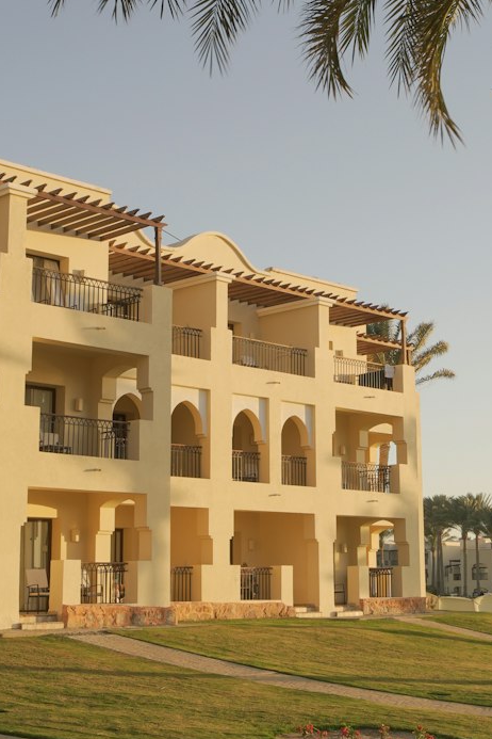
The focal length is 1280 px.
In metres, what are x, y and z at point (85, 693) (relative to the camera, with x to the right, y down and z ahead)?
(-2.31, 4.69, 18.87)

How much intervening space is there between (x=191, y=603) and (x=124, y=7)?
2101 centimetres

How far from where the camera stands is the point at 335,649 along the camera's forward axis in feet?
85.7

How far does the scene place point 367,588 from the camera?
1449 inches

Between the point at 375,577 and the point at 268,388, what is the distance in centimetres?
728

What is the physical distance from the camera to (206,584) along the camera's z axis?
1231 inches

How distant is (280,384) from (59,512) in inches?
297

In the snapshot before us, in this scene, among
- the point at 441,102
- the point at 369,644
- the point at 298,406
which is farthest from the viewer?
the point at 298,406

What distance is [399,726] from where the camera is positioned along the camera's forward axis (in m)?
17.7

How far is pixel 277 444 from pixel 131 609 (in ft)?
26.4

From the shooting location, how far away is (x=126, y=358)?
101ft

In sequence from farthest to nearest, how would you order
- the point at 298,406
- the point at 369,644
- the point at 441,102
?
1. the point at 298,406
2. the point at 369,644
3. the point at 441,102

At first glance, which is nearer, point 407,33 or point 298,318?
point 407,33

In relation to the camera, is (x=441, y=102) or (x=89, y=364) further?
(x=89, y=364)

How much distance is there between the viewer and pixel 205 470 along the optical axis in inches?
1291

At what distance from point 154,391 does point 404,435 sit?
11162 mm

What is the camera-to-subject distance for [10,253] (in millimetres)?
27258

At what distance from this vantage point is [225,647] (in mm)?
25266

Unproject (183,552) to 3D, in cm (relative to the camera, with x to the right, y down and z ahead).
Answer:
(-157, 466, 3298)

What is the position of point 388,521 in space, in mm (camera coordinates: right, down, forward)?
(4307, 4606, 38681)

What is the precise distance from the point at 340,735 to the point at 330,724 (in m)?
0.73

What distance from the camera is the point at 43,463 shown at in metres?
27.5

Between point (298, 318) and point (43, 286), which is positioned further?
point (298, 318)
